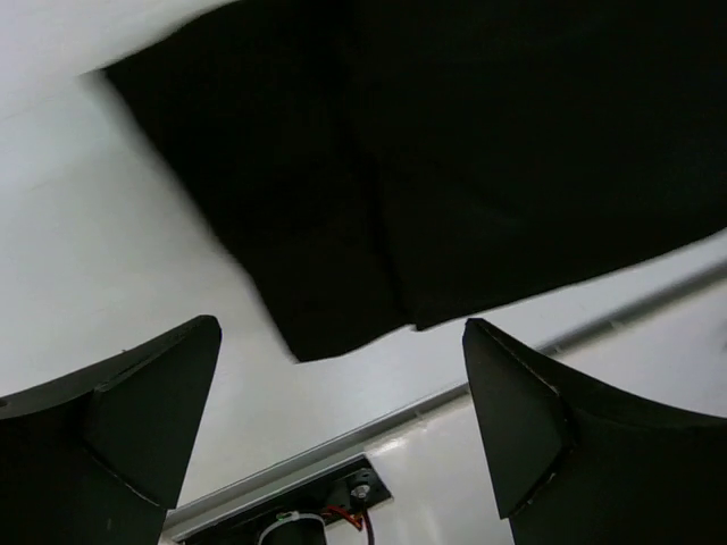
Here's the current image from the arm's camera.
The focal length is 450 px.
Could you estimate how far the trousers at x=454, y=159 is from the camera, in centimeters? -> approximately 23.7 cm
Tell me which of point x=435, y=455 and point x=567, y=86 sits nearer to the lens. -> point x=567, y=86
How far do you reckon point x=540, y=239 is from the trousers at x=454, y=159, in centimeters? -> approximately 9.0 cm
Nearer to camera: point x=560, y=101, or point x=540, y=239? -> point x=560, y=101
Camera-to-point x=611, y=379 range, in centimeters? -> approximately 46.7 cm
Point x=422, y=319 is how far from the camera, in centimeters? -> approximately 30.3 cm
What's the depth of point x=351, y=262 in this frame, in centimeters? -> approximately 26.6 cm
